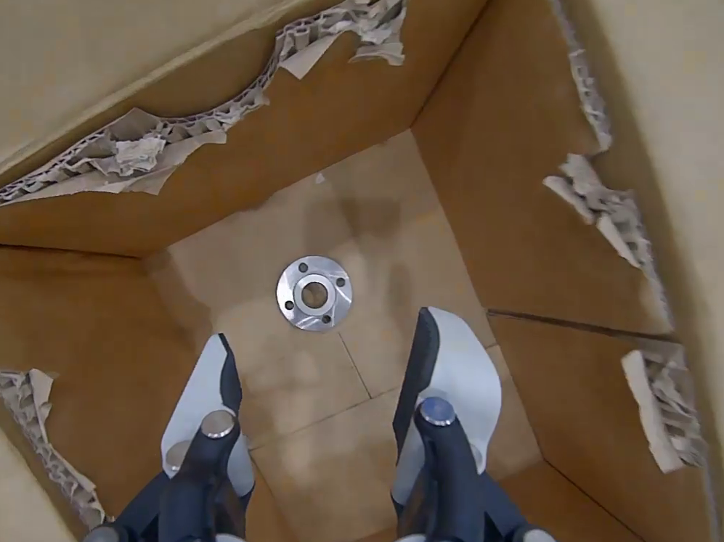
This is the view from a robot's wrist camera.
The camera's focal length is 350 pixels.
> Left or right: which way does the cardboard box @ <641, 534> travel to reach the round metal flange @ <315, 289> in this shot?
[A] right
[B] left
[B]
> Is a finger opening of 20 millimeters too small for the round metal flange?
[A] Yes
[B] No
[A]
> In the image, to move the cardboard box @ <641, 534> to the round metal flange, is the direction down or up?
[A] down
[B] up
[B]
